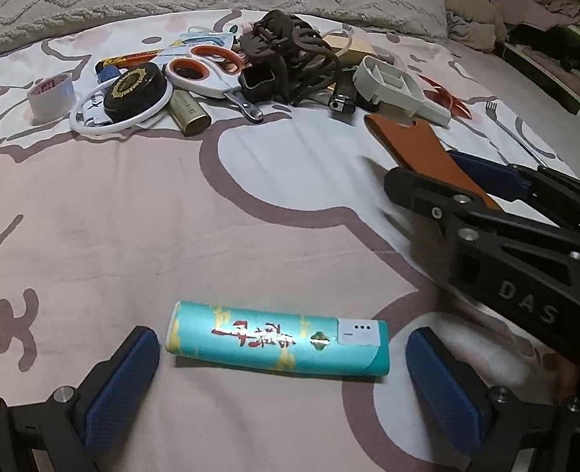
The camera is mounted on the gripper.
- the surface at (189, 175) camera range (centimeters): 14.7
- the surface at (255, 233) depth (from camera) (centimeters): 12.9
- teal tube pixel: (276, 337)
